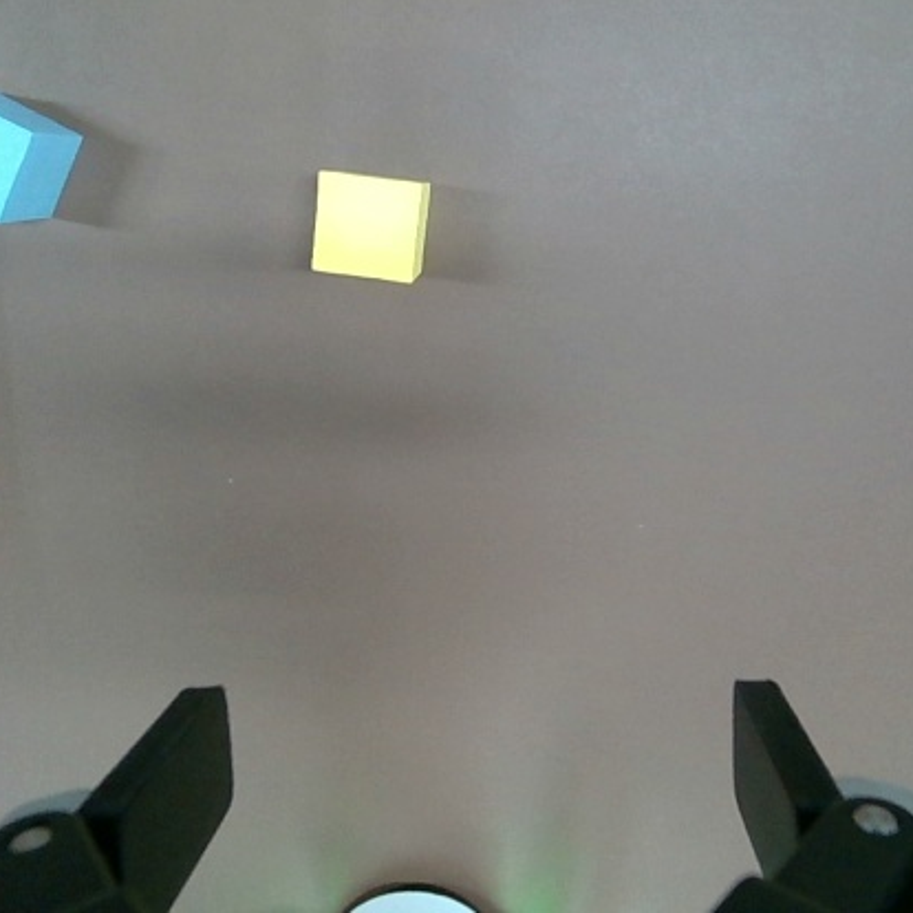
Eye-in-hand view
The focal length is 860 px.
<question>I'm wondering whether the yellow block @ <369, 234> is less wide than 3 centimetres.</question>
<answer>No</answer>
<question>I'd like the distance from the camera to the yellow block @ <369, 234>. Give it in centimetres.</question>
<answer>Approx. 51.4 centimetres</answer>
